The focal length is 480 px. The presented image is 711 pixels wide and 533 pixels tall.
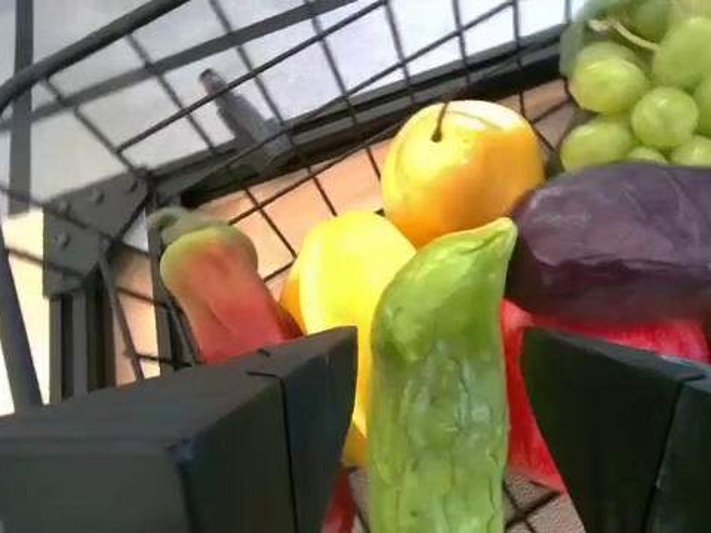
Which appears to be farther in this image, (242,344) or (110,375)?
(110,375)

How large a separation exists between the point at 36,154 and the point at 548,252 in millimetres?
1888

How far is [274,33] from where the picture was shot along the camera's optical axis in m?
1.606

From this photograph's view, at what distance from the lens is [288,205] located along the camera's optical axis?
0.892ft

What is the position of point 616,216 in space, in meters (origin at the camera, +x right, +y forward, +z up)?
(0.061, 0.107, 0.012)

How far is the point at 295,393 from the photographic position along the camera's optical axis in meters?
0.068

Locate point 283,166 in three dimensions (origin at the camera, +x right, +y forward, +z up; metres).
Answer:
(-0.040, 0.276, 0.056)

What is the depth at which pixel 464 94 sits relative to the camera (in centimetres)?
25.8

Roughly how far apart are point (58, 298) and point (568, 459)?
10.39 inches

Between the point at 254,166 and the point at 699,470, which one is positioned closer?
the point at 699,470

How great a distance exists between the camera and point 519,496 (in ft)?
0.601

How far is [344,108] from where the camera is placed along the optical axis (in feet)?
0.891

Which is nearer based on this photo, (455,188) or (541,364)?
(541,364)

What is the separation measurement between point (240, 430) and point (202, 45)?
72.58 inches

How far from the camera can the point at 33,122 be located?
5.561 ft

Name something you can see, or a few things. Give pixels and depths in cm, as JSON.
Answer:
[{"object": "cucumber", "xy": [439, 372], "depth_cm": 10.6}]

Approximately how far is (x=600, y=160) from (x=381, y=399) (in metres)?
0.105

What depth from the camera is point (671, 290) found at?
10.7 cm
